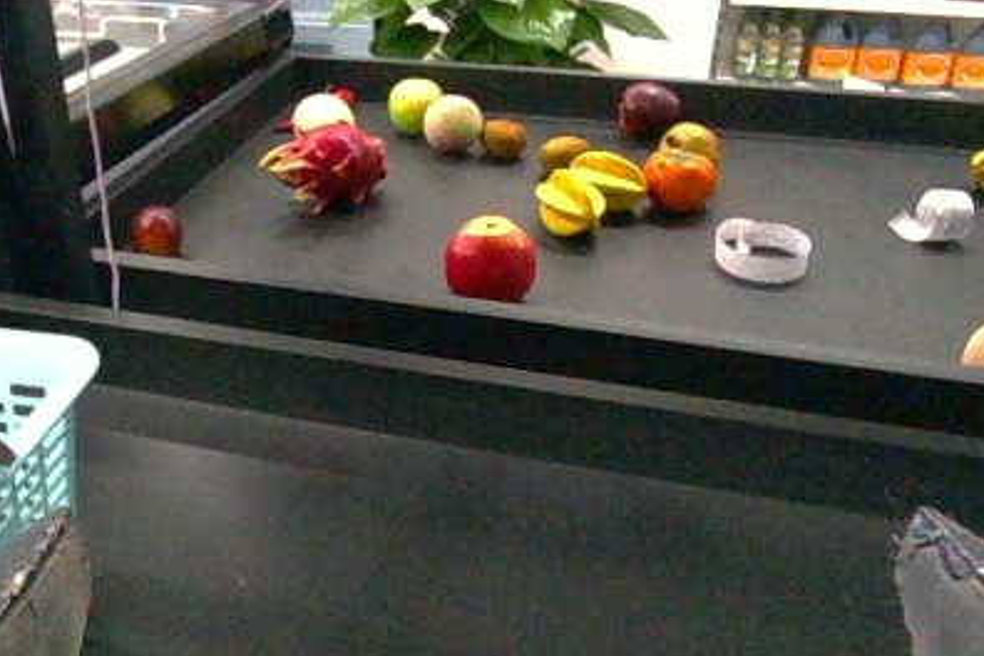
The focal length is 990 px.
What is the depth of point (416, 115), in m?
1.424
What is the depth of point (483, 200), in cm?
124.1
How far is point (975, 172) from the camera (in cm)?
121.2
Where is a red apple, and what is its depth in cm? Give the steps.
Pixel: (490, 259)
Endpoints: (446, 258), (535, 258)
Span in the image = 535 - 446 = 89 px
True span ≈ 9.0 cm
Distance from the camera = focal length × true span / span in the image = 990 × 9.0 / 89 = 100.1 cm
